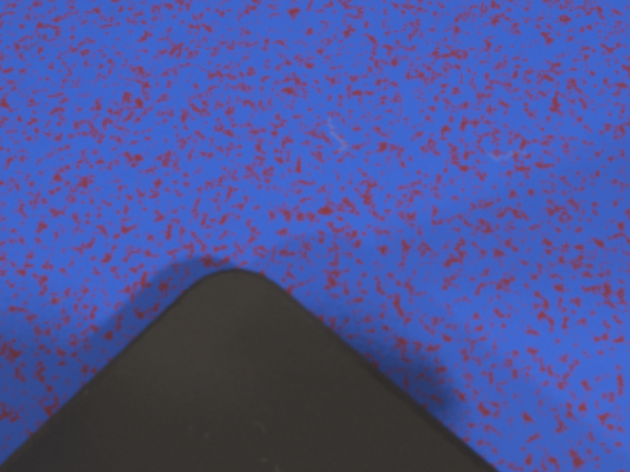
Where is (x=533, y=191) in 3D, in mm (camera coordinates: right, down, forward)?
(37, -8, 152)

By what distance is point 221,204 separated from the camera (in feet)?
0.49

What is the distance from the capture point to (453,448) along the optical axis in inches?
4.85

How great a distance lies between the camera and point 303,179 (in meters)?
0.15

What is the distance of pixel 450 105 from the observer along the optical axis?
16.0cm

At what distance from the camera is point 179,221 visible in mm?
149

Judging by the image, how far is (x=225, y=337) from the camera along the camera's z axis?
0.13 meters

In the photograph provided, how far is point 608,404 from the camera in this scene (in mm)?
135

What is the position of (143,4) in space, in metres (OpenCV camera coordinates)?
(-0.034, -0.045, 0.171)

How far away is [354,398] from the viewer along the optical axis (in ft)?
0.41

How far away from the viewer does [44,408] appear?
0.439 feet

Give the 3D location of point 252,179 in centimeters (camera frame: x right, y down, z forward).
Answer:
(-1.1, -1.0, 15.3)
